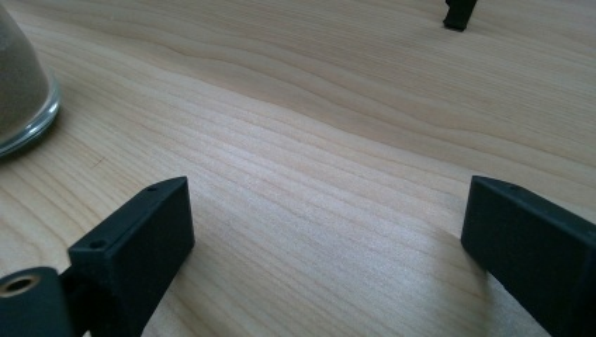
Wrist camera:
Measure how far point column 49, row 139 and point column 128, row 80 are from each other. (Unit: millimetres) 60 millimetres
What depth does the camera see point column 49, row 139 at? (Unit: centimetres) 17.1 centimetres
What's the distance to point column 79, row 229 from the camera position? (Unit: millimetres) 137 millimetres
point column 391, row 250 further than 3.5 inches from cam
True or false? true
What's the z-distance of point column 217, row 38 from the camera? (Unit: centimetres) 23.9 centimetres
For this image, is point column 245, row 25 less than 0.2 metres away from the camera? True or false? false
